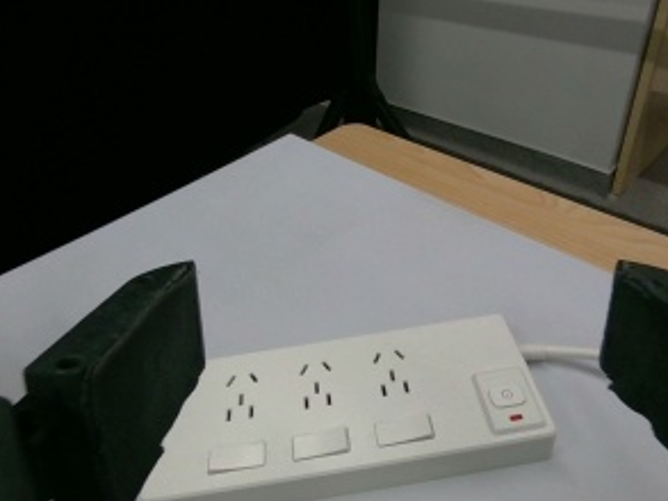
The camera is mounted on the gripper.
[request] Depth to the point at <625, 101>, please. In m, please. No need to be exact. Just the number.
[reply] 1.25
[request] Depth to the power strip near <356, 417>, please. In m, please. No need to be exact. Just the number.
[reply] 0.27
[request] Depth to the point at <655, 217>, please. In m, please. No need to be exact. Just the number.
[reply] 1.31
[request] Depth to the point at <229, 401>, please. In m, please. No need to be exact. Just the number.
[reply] 0.29
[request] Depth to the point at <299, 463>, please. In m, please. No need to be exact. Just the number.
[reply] 0.25
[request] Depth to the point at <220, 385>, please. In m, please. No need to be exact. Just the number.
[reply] 0.30
